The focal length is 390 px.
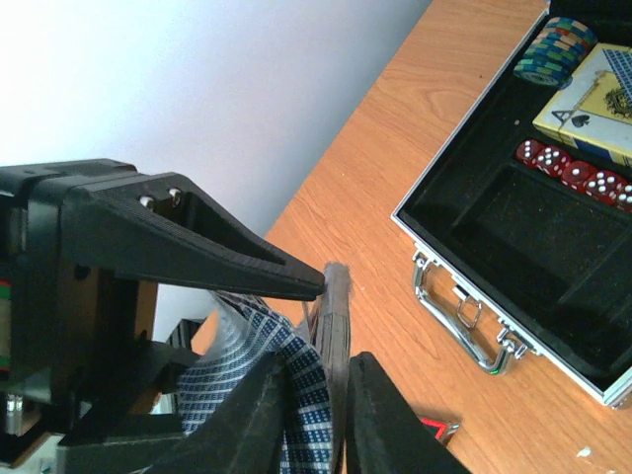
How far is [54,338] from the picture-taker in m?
0.11

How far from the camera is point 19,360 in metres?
0.11

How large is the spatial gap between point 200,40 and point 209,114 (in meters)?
0.09

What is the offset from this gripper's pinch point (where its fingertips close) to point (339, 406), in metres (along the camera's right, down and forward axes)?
(0.003, -0.004, -0.030)

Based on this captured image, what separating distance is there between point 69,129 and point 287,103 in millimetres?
280

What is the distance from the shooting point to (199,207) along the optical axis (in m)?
0.15

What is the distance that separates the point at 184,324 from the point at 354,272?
40.9 cm

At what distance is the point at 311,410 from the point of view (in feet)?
0.21

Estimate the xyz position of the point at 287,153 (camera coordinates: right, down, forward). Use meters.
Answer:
(-0.042, -0.123, 0.585)

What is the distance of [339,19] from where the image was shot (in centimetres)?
50.6

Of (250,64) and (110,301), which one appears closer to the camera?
(110,301)

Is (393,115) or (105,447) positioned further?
(393,115)

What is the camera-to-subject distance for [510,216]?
0.952ft

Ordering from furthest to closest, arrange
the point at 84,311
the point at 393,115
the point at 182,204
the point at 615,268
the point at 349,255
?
1. the point at 393,115
2. the point at 349,255
3. the point at 615,268
4. the point at 182,204
5. the point at 84,311

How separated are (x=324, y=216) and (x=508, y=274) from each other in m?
0.25

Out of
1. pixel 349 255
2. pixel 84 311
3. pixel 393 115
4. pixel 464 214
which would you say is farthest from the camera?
pixel 393 115

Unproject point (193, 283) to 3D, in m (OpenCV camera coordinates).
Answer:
(-0.037, 0.015, 0.116)

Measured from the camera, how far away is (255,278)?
121 millimetres

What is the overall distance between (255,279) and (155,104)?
17.67 inches

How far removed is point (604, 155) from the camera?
0.794 ft

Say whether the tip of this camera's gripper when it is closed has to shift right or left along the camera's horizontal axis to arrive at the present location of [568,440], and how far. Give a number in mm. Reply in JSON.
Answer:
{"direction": "right", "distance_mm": 144}

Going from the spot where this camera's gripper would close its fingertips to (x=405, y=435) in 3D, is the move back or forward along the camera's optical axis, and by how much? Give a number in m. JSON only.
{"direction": "back", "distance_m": 0.039}

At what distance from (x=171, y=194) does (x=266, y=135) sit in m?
0.44

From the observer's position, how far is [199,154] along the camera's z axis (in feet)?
1.78

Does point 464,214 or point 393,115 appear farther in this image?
point 393,115

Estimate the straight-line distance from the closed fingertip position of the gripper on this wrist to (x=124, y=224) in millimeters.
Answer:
65

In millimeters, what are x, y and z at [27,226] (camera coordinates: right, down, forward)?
(-79, -2, 105)
